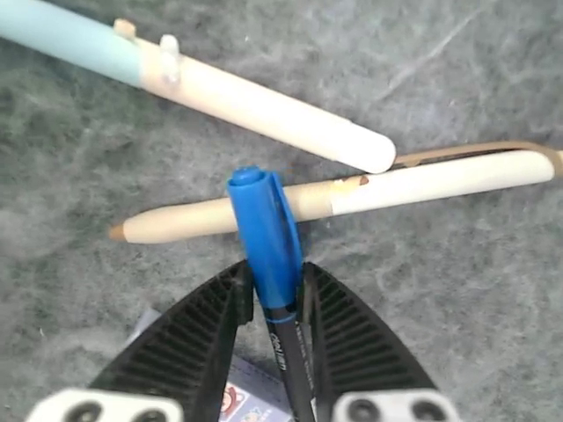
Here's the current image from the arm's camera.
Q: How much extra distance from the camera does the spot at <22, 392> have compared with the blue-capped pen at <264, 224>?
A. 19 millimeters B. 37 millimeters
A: B
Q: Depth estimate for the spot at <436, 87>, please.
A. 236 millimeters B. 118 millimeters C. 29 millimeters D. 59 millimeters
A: B
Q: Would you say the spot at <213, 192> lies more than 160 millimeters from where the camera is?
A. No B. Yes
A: A
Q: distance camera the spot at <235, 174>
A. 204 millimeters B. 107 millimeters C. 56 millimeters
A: B
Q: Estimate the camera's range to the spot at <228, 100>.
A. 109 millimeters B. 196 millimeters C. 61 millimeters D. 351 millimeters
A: A
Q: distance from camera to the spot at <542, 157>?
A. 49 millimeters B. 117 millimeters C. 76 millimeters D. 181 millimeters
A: B
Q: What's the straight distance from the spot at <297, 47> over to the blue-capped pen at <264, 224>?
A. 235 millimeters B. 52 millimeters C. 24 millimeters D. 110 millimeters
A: B
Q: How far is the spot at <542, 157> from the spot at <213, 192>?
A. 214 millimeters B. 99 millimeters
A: B
